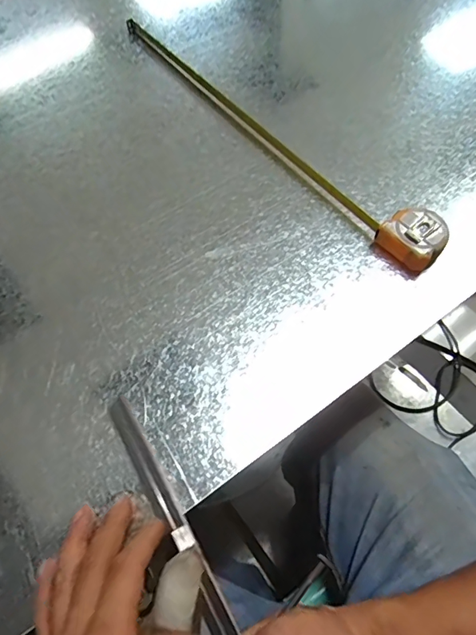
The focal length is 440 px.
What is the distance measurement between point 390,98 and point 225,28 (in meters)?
0.276

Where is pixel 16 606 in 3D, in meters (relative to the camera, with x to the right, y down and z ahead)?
(-0.156, 0.204, 0.308)

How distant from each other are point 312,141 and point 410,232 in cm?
19.3

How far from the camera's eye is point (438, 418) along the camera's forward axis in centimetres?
106.1

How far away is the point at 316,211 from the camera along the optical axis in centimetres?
47.9

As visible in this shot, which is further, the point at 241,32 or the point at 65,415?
the point at 241,32

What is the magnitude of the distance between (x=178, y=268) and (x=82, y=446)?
0.625 feet

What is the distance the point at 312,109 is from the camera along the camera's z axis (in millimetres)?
563

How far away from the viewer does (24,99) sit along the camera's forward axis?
1.891 feet

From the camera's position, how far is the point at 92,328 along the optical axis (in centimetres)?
41.2

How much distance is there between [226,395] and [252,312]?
3.37 inches

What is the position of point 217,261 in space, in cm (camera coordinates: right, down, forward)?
(-2.1, -5.7, 44.8)

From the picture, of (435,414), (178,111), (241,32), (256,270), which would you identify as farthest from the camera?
(435,414)

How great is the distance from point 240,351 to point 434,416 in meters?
0.827

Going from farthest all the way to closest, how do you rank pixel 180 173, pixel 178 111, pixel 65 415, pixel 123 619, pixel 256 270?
1. pixel 178 111
2. pixel 180 173
3. pixel 256 270
4. pixel 65 415
5. pixel 123 619

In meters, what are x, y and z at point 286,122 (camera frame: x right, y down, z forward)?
(0.063, -0.249, 0.558)

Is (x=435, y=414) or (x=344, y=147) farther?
(x=435, y=414)

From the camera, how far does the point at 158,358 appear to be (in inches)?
15.63

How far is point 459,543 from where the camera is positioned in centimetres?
43.1

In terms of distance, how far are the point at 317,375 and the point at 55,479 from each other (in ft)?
0.767

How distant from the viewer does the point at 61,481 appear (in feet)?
1.147

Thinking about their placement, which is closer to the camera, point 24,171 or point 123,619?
point 123,619

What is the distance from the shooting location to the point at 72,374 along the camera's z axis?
15.35 inches
